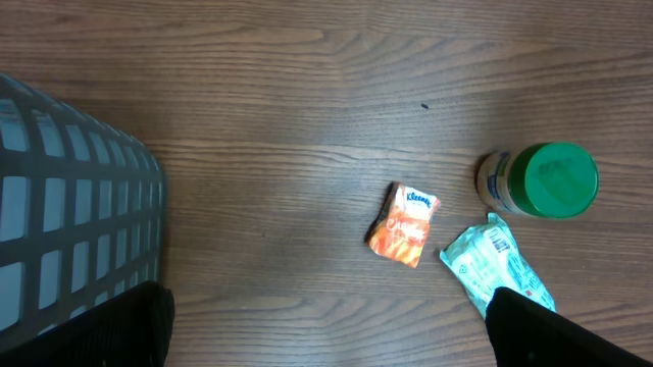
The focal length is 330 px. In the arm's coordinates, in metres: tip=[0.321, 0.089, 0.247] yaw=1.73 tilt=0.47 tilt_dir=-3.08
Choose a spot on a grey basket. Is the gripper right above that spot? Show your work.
Grey basket: pixel (83, 182)
Spot straight below the gripper: (314, 219)
Offset right in the picture ≈ -0.136 m
Offset up in the picture ≈ 0.034 m
Picture right, in the arm's axes = (cos(yaw), sin(yaw)) = (cos(1.73), sin(1.73)) = (-0.159, 0.987)
Picture up, in the arm's axes = (-sin(yaw), cos(yaw)) = (-0.987, -0.159)
Move = offset right × picture right + offset up × picture up = -0.136 × (-0.159, 0.987) + 0.034 × (-0.987, -0.159) = (-0.012, -0.140) m
New position = tip + move = (0.321, 0.089) + (-0.012, -0.140) = (0.309, -0.051) m
Length of the move = √((-0.012)² + (-0.140)²) = 0.141 m
Lined up (within 0.02 m)? 0.141 ≥ 0.02, so no
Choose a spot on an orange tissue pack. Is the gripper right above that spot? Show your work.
Orange tissue pack: pixel (400, 230)
Spot straight below the gripper: (314, 219)
Offset right in the picture ≈ 0.085 m
Offset up in the picture ≈ -0.009 m
Picture right, in the arm's axes = (cos(yaw), sin(yaw)) = (cos(1.73), sin(1.73)) = (-0.159, 0.987)
Picture up, in the arm's axes = (-sin(yaw), cos(yaw)) = (-0.987, -0.159)
Move = offset right × picture right + offset up × picture up = 0.085 × (-0.159, 0.987) + (-0.009) × (-0.987, -0.159) = (-0.005, 0.085) m
New position = tip + move = (0.321, 0.089) + (-0.005, 0.085) = (0.316, 0.174) m
Length of the move = √((-0.005)² + 0.085²) = 0.085 m
Lined up (within 0.02 m)? 0.085 ≥ 0.02, so no
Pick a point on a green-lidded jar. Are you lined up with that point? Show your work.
Green-lidded jar: pixel (538, 179)
Spot straight below the gripper: (314, 219)
Offset right in the picture ≈ 0.186 m
Offset up in the picture ≈ 0.042 m
Picture right, in the arm's axes = (cos(yaw), sin(yaw)) = (cos(1.73), sin(1.73)) = (-0.159, 0.987)
Picture up, in the arm's axes = (-sin(yaw), cos(yaw)) = (-0.987, -0.159)
Move = offset right × picture right + offset up × picture up = 0.186 × (-0.159, 0.987) + 0.042 × (-0.987, -0.159) = (-0.071, 0.177) m
New position = tip + move = (0.321, 0.089) + (-0.071, 0.177) = (0.250, 0.266) m
Length of the move = √((-0.071)² + 0.177²) = 0.191 m
Lined up (within 0.02 m)? 0.191 ≥ 0.02, so no
